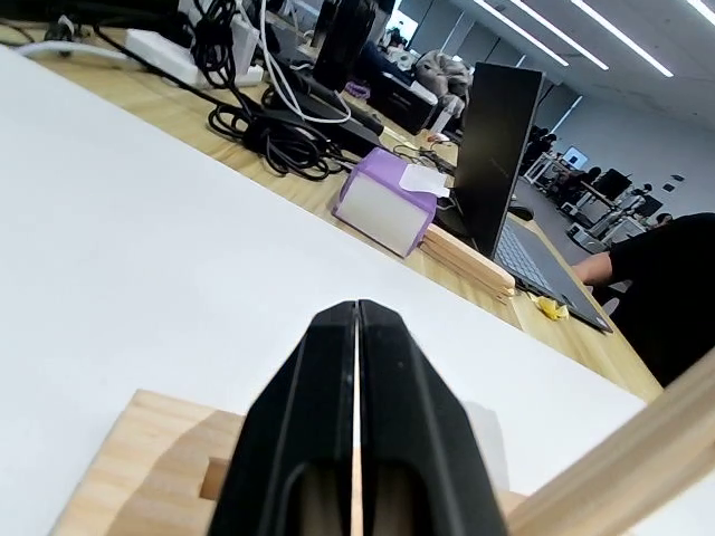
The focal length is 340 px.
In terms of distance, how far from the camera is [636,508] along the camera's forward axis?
0.088 meters

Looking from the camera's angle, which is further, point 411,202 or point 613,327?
point 613,327

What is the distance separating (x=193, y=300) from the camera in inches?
7.34

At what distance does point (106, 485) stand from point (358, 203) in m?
0.311

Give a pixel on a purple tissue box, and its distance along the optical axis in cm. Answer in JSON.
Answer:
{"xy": [385, 211], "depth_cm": 35.8}

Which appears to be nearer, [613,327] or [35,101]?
[35,101]

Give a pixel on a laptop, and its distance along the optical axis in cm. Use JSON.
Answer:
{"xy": [498, 144], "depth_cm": 48.2}

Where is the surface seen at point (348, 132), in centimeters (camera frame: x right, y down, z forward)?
(-1.4, -26.0, 56.4)

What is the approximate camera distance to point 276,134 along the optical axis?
40.0cm

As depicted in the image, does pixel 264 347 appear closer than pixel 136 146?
Yes

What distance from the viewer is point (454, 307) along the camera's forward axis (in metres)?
0.341

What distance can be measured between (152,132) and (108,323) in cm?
21.2

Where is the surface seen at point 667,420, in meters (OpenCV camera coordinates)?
(0.079, 0.033, 0.085)

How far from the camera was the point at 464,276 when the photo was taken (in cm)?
42.5

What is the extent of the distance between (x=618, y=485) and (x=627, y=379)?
476 mm

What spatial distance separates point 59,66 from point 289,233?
0.273 metres

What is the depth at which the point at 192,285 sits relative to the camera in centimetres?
19.4

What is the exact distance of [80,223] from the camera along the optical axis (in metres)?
0.186

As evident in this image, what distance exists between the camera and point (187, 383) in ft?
0.498
